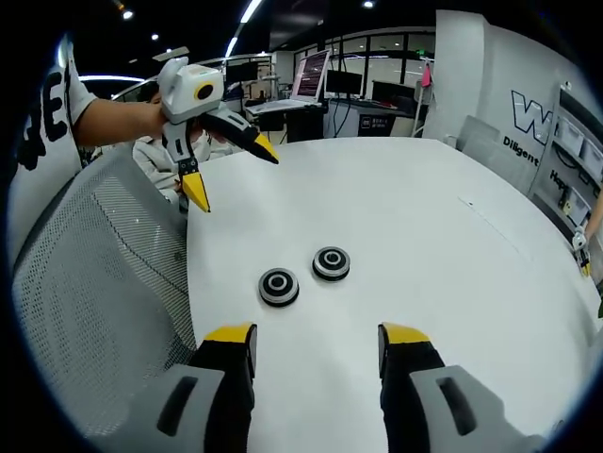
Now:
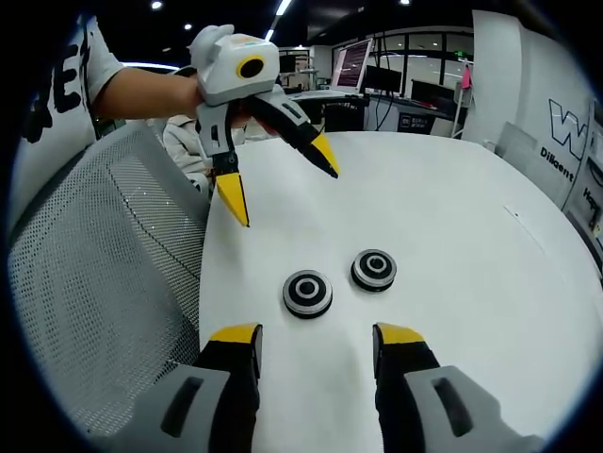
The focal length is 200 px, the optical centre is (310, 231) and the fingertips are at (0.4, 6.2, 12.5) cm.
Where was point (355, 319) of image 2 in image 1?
[321, 305]
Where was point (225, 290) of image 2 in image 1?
[209, 290]
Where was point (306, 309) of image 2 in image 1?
[278, 299]
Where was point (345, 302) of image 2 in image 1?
[310, 291]
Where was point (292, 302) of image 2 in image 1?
[267, 294]
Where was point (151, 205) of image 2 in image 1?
[136, 225]
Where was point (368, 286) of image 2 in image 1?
[327, 276]
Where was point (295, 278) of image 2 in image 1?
[267, 275]
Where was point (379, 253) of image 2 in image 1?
[334, 249]
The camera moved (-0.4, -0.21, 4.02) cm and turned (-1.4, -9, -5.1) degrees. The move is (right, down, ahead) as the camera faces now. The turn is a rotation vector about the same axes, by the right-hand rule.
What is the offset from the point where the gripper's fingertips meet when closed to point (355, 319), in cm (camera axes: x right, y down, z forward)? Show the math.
In image 1: (321, 305)
Lens distortion: too large to triangulate
Depth by eye: about 15.6 cm
Right of the camera: about 3.9 cm
Down from the camera: about 7.5 cm
Offset = (right, down, depth) - fingertips = (3.9, 7.5, 15.6) - (0.4, 6.2, 12.5) = (3.5, 1.3, 3.1) cm
Between the fingers? no
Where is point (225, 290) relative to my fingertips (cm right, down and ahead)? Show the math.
In image 1: (209, 290)
Lens distortion: too large to triangulate
Depth by eye: about 17.9 cm
Right of the camera: about -8.4 cm
Down from the camera: about 5.8 cm
Offset = (right, down, depth) - fingertips = (-8.4, 5.8, 17.9) - (0.4, 6.2, 12.5) = (-8.8, -0.4, 5.4) cm
Between the fingers? no
